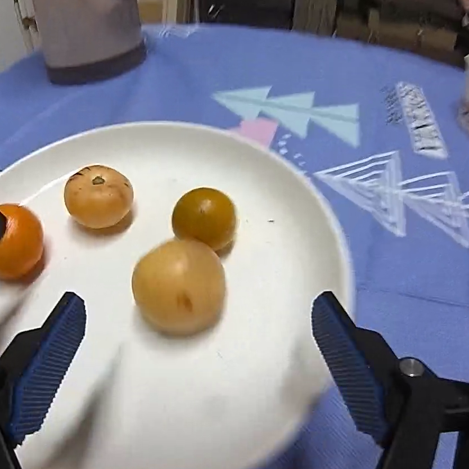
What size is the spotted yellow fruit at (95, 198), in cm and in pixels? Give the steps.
True span ≈ 4.2 cm
Edges: (75, 219), (121, 173)
Span in the image = √((121 - 75)² + (219 - 173)²) = 65 px
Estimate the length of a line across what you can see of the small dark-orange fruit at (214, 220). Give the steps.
True span ≈ 3.7 cm
Edges: (175, 204), (236, 229)
Span in the image = √((236 - 175)² + (229 - 204)²) = 66 px
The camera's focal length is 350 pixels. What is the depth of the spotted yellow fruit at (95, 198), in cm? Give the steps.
Depth = focal length × true span / span in the image = 350 × 4.2 / 65 = 22.6 cm
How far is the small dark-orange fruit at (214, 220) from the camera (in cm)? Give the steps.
Depth = focal length × true span / span in the image = 350 × 3.7 / 66 = 19.6 cm
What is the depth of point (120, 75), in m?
0.45
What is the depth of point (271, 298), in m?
0.18
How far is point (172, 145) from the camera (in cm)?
26.2
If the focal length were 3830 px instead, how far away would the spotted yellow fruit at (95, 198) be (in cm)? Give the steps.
Depth = focal length × true span / span in the image = 3830 × 4.2 / 65 = 247.5 cm
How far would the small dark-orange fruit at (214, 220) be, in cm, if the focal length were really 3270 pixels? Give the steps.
Depth = focal length × true span / span in the image = 3270 × 3.7 / 66 = 183.3 cm
